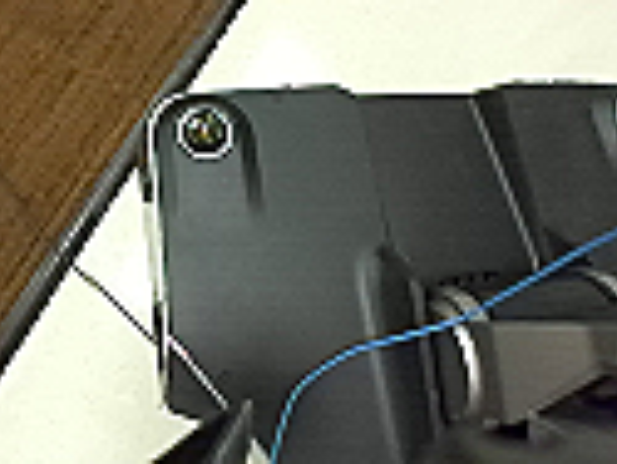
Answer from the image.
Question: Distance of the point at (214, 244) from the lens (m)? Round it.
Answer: 0.42 m.

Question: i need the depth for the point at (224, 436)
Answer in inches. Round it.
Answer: 4 in.

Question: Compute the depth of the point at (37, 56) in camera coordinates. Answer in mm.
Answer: 685 mm.

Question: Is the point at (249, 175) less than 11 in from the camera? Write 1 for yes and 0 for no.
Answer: 0

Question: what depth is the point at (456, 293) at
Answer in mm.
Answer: 382 mm.

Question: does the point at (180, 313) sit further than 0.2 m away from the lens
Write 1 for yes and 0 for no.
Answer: 1

